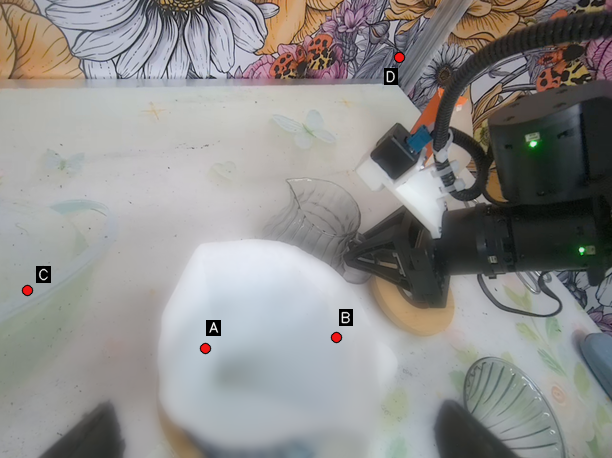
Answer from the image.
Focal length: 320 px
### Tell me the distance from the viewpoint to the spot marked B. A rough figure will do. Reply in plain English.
Looks like 18 centimeters.

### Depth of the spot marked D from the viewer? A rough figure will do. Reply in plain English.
81 centimeters or so.

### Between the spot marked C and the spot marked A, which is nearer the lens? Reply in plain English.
The spot marked A is closer.

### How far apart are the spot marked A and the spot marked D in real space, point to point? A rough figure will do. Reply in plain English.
About 82 centimeters, straight-line.

